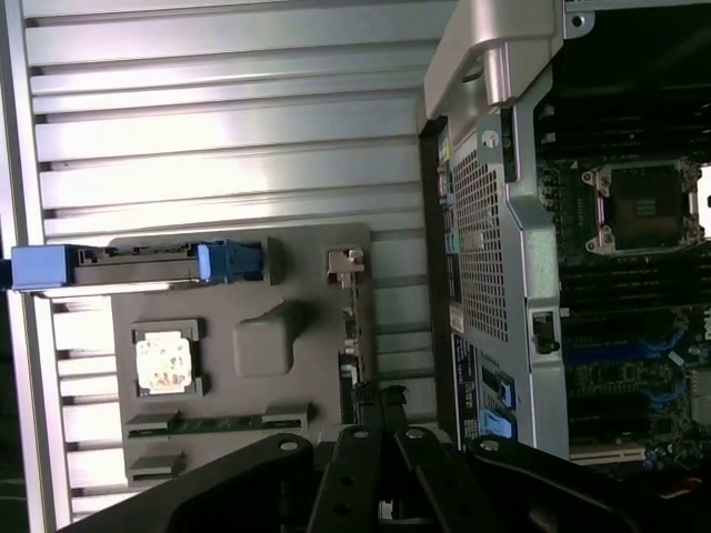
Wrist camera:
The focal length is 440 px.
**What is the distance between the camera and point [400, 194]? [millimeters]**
368

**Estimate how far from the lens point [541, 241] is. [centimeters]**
20.2

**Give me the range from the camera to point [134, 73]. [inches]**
14.3

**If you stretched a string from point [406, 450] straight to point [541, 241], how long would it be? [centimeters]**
13.8

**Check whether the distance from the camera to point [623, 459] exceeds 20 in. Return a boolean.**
False

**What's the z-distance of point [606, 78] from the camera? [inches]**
12.9

